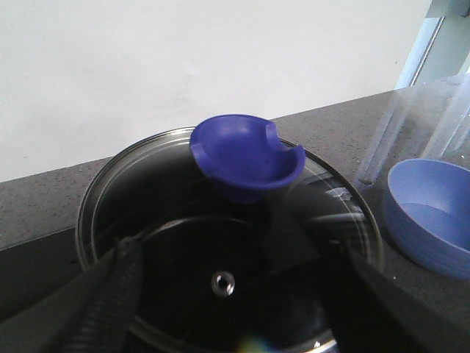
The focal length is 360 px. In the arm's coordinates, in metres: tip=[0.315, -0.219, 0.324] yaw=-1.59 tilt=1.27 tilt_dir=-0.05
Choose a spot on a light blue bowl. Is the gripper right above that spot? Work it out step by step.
Light blue bowl: pixel (427, 198)
Spot straight below the gripper: (220, 337)
Offset right in the picture ~ 0.253 m
Offset up in the picture ~ 0.244 m
Picture right, in the arm's axes = (cos(yaw), sin(yaw)) = (cos(-1.59), sin(-1.59)) = (-0.019, -1.000)
Picture up, in the arm's axes = (-sin(yaw), cos(yaw)) = (1.000, -0.019)
Move = offset right * picture right + offset up * picture up = 0.253 * (-0.019, -1.000) + 0.244 * (1.000, -0.019) = (0.239, -0.258) m
New position = tip + move = (0.315, -0.219) + (0.239, -0.258) = (0.554, -0.477) m
Distance to move = sqrt(0.239**2 + (-0.258)**2) = 0.352 m
Lined up (within 0.02 m)? 0.352 >= 0.02, so no
